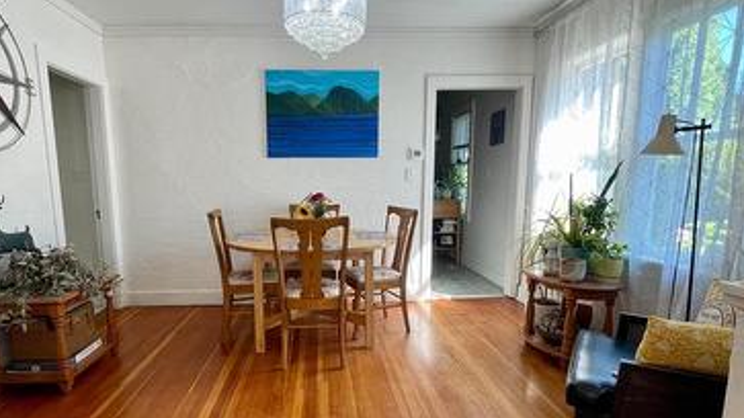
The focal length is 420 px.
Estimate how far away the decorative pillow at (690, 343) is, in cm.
142.0
